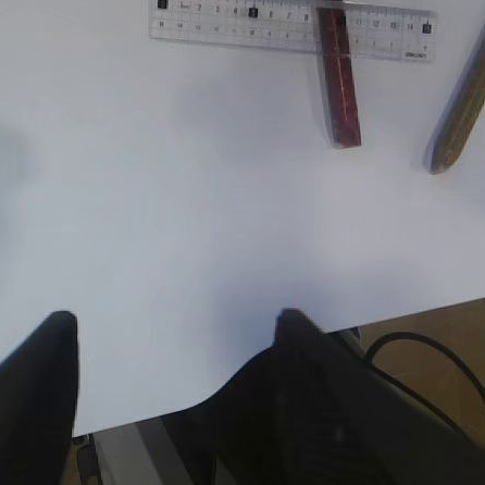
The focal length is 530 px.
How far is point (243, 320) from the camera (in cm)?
31.5
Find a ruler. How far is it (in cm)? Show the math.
Location: (186, 14)
Opposite edges: (150, 11), (435, 38)
Span in pixels = sqrt((435 - 150)**2 + (38 - 11)**2) = 286 px
Real span ~ 16.4 cm
Depth = focal length * real span / span in pixels = 530 * 16.4 / 286 = 30.4 cm
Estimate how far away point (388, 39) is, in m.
0.31
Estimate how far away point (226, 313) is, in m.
0.31
